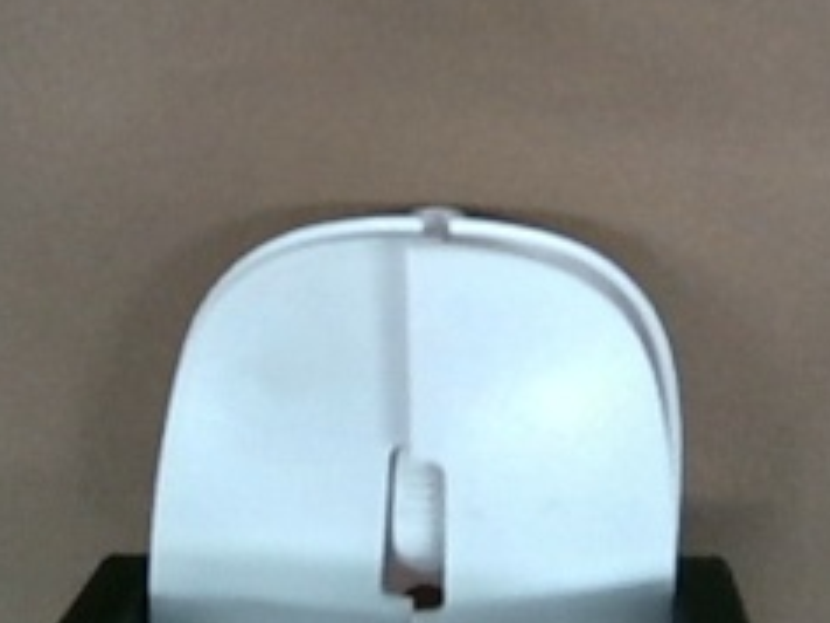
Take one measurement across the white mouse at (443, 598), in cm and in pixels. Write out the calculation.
Real span ≈ 5.5 cm
Edge pixels: (152, 598), (670, 598)
Apparent span = 670 − 152 = 518 px
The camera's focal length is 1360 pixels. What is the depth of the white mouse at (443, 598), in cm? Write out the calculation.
Distance = focal length × real span ÷ apparent span = 1360 × 5.5 ÷ 518 = 14.4 cm
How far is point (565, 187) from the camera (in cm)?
14.7
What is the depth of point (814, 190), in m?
0.15
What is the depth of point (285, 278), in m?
0.14
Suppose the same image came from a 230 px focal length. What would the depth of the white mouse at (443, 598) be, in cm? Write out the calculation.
Distance = focal length × real span ÷ apparent span = 230 × 5.5 ÷ 518 = 2.4 cm
